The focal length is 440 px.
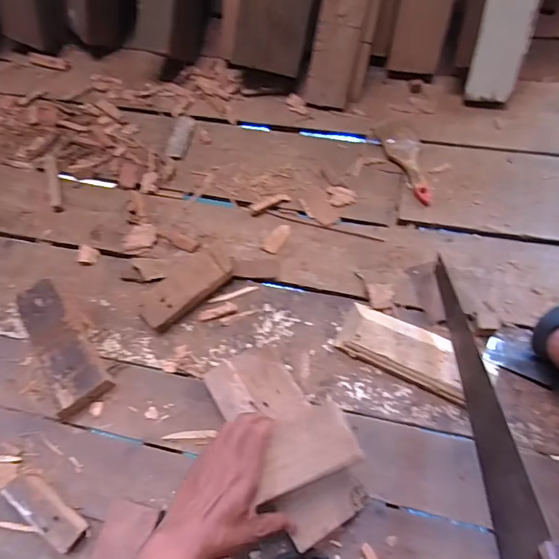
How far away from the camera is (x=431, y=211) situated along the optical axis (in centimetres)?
75.2

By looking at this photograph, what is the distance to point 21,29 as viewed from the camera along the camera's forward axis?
985 millimetres

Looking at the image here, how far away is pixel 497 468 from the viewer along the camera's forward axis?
454 millimetres

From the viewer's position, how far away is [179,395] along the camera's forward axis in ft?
2.15

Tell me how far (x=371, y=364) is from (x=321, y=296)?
0.13 metres

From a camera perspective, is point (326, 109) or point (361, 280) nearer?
point (361, 280)

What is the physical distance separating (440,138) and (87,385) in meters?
0.75

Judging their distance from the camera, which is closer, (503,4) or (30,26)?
(503,4)

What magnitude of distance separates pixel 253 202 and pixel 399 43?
44.1 cm

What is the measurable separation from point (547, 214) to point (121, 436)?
76.3cm

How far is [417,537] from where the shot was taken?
0.56 metres

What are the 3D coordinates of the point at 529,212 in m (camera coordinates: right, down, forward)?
(0.422, -0.114, 0.740)

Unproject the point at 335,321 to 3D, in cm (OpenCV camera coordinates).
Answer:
(8.8, 6.7, 68.7)

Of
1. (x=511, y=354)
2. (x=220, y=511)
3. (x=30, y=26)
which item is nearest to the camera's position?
(x=220, y=511)

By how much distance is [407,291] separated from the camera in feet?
2.29

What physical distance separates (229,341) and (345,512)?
11.31 inches

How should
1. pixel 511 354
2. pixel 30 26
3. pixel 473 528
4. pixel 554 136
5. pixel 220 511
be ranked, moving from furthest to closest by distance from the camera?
1. pixel 30 26
2. pixel 554 136
3. pixel 511 354
4. pixel 473 528
5. pixel 220 511

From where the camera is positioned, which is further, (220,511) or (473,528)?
(473,528)

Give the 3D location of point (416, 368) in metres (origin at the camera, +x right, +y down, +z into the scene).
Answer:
(0.192, 0.124, 0.612)

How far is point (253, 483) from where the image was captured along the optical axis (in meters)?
0.46

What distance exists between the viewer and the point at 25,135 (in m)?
0.90

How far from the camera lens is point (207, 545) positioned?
0.42 metres

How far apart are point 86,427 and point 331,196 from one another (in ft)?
1.78
